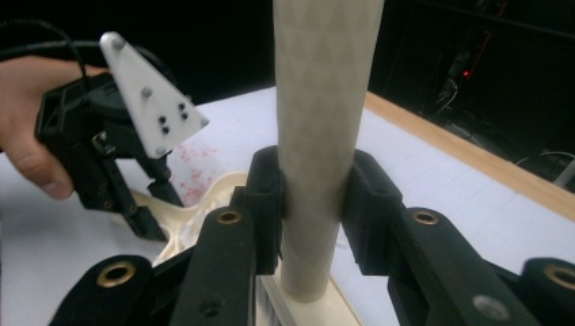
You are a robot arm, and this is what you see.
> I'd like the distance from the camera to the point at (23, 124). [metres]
0.182 metres
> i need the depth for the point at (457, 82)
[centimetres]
174.1 centimetres
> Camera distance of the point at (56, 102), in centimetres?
18.8 centimetres
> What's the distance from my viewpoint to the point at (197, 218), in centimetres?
27.4 centimetres
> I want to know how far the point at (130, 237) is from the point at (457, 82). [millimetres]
1952 millimetres
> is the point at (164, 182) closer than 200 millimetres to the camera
no
